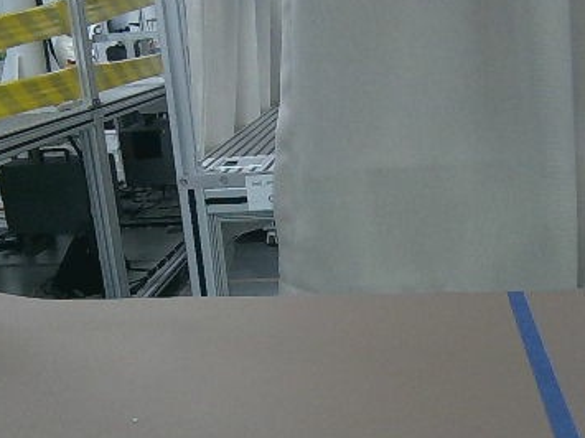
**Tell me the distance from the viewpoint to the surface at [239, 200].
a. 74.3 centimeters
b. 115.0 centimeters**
b

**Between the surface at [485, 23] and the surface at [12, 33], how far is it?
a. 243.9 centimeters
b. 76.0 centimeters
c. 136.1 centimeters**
c

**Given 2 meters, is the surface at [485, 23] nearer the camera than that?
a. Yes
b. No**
a

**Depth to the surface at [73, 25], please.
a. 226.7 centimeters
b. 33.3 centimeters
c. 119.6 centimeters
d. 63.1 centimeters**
a

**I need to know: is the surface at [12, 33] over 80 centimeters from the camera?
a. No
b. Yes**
b

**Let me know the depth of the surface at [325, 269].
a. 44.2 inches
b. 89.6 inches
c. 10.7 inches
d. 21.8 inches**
a

